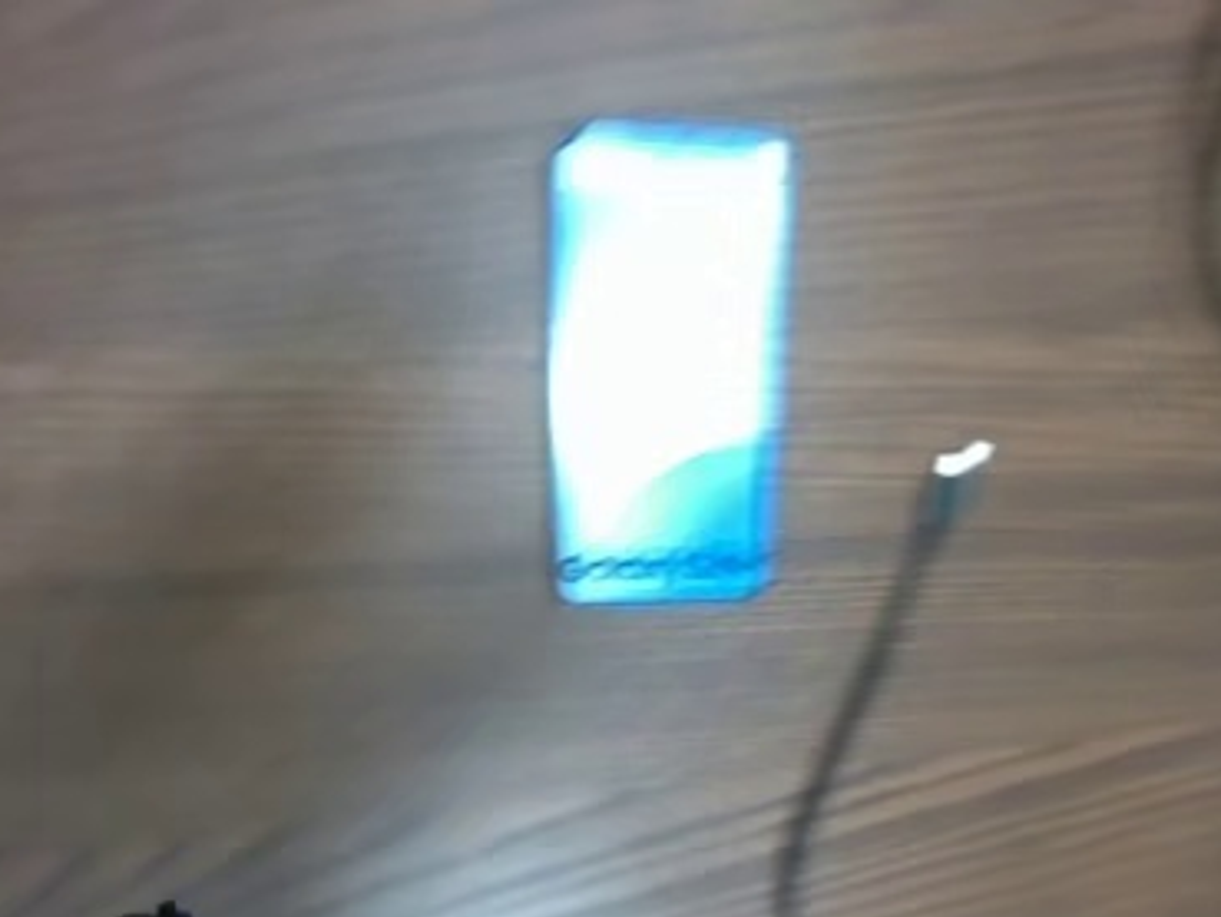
the phone - width:
8.1 cm
depth to the phone:
35.7 cm
the phone overall length:
16.1 cm
